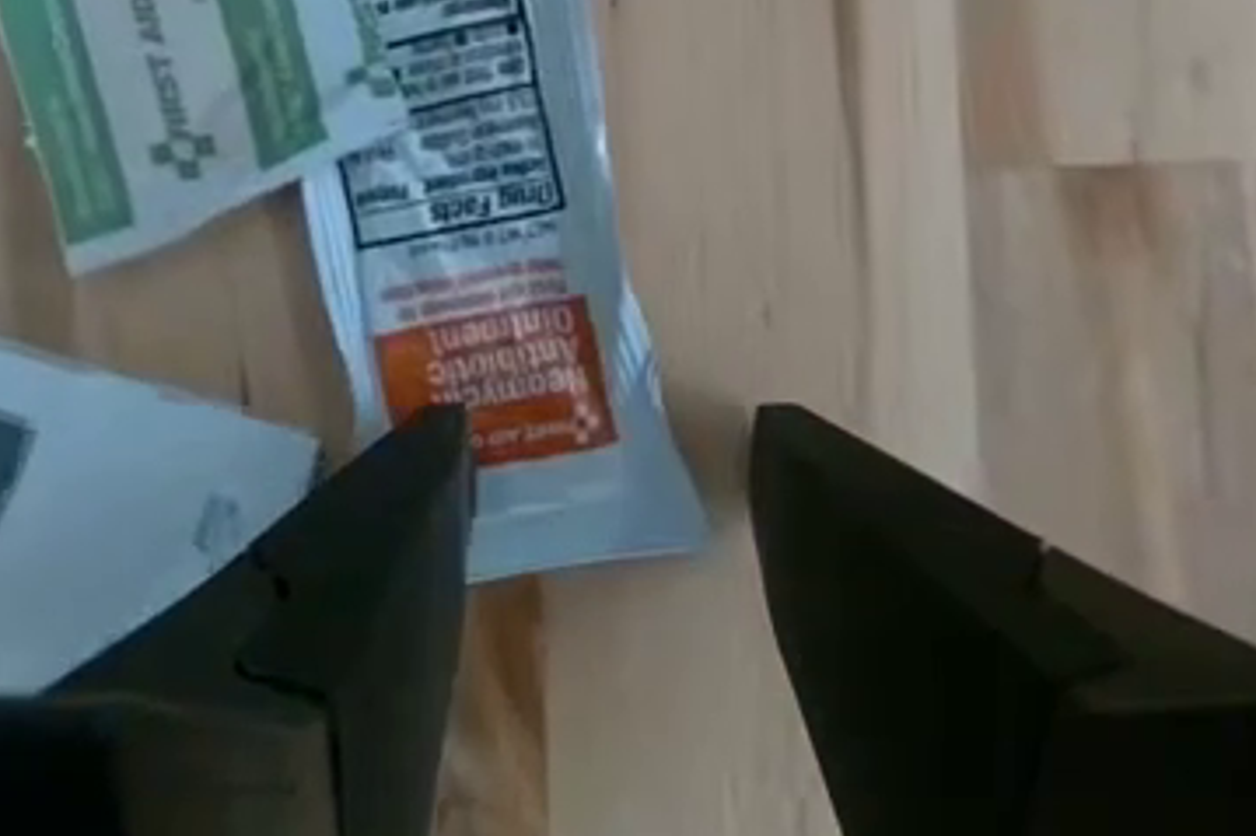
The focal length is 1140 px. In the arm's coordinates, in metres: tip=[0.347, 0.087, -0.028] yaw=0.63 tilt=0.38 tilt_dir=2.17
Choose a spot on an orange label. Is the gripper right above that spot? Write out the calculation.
Orange label: at (502, 379)
Spot straight below the gripper: (624, 444)
Offset right in the image ≈ -0.011 m
Offset up in the image ≈ 0.008 m
Image right, in the arm's axes = (cos(yaw), sin(yaw)) = (cos(0.63), sin(0.63)) = (0.808, 0.589)
Image up, in the arm's axes = (-sin(yaw), cos(yaw)) = (-0.589, 0.808)
Move = offset right × image right + offset up × image up = -0.011 × (0.808, 0.589) + 0.008 × (-0.589, 0.808) = (-0.014, 0.000) m
New position = tip + move = (0.347, 0.087) + (-0.014, 0.000) = (0.333, 0.087) m
Length of the move = √((-0.014)² + 0.000²) = 0.014 m
Lined up (within 0.02 m)? 0.014 < 0.02, so yes
